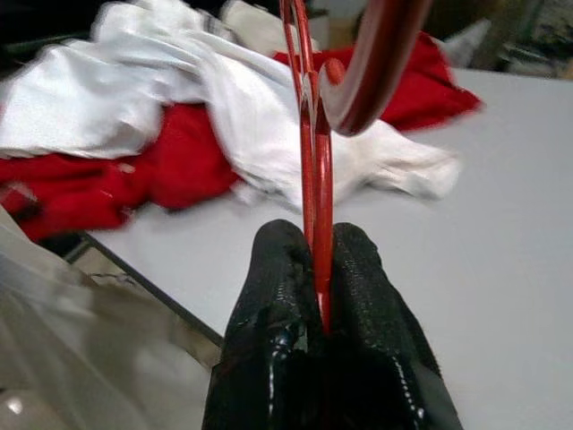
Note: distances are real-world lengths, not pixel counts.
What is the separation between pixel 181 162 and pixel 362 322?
11.94 inches

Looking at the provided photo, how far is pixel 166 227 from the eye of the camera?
12.69 inches

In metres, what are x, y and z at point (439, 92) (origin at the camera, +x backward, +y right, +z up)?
(-0.508, 0.213, 0.167)

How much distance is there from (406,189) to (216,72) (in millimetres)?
224

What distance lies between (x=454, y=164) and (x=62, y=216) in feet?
1.280

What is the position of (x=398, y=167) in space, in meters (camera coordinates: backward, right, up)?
(-0.366, 0.113, 0.044)

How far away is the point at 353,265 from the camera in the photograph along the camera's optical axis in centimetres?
7.0

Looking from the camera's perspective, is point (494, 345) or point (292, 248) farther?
point (494, 345)

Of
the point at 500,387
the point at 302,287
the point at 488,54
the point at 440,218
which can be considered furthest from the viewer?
the point at 488,54

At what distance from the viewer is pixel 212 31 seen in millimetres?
531

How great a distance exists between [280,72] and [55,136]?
23.9 centimetres

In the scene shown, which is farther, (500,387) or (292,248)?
(500,387)

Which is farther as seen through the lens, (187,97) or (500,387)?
(187,97)

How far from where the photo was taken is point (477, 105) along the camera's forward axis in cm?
51.8

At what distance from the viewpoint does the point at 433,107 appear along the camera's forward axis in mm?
482

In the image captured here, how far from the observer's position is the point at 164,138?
0.348 meters

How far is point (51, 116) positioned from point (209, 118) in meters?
0.164

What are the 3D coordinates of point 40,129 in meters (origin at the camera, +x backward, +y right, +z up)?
(-0.363, -0.246, 0.083)

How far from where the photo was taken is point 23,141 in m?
0.354

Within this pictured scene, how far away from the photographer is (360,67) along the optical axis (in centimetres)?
5.3

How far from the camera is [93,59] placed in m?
0.415

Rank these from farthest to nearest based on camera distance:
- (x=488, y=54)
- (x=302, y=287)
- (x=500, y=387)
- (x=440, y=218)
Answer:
(x=488, y=54) → (x=440, y=218) → (x=500, y=387) → (x=302, y=287)

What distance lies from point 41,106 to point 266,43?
1.084 ft
